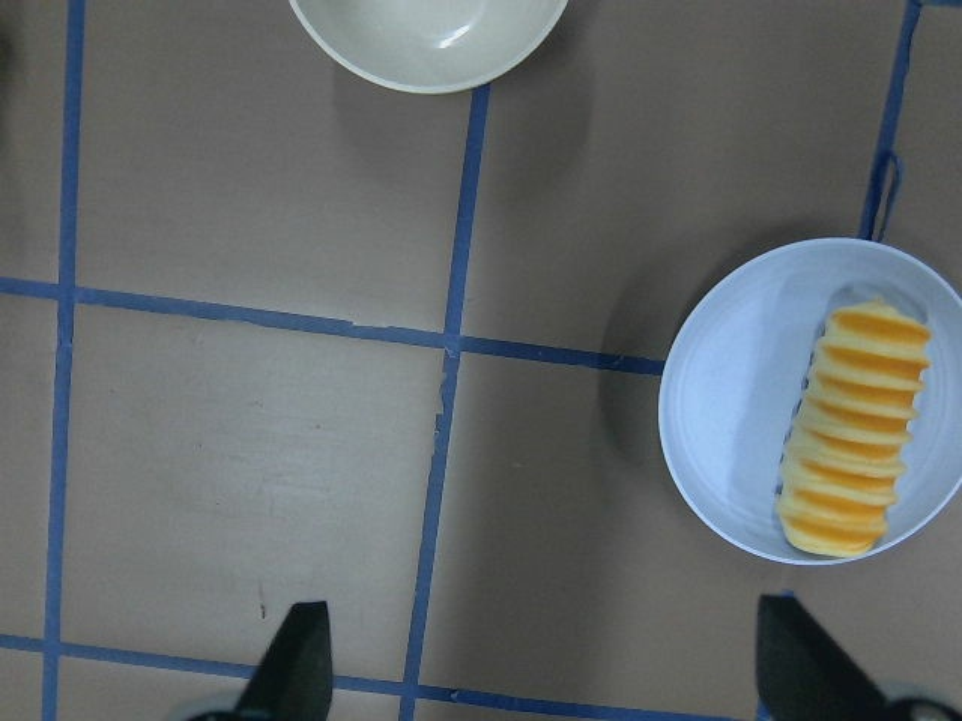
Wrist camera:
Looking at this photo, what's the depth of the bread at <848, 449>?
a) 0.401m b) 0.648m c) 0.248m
a)
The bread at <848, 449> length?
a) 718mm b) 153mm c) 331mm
b)
